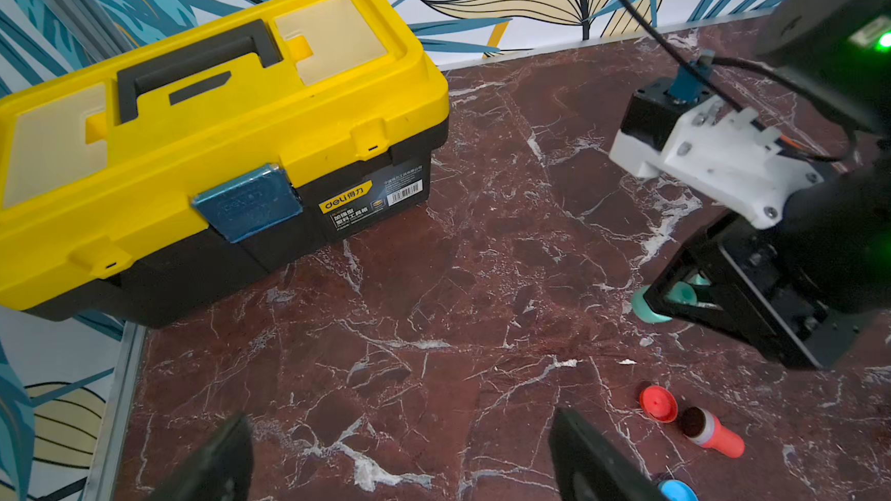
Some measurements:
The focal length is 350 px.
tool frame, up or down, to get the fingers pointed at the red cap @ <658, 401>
down
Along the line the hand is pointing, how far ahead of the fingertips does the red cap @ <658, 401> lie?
approx. 0.140 m
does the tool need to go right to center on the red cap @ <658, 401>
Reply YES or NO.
YES
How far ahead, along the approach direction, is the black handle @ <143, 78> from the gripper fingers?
approx. 0.242 m
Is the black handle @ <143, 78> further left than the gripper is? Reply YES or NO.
YES
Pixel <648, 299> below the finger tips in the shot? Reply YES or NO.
NO
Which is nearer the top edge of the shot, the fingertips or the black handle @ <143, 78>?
the black handle @ <143, 78>
